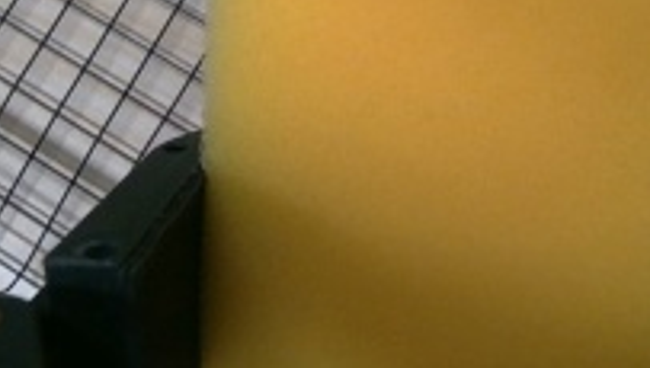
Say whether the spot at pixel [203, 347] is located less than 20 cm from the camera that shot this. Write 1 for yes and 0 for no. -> 1
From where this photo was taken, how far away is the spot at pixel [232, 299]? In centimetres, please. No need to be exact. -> 8 cm.
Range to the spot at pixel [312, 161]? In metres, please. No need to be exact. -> Roughly 0.08 m from the viewpoint.
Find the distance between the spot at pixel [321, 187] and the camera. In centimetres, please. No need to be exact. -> Close to 8 cm.
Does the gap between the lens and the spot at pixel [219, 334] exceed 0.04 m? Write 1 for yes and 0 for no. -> 1
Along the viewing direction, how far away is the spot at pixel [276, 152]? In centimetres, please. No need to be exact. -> 8 cm from the camera.
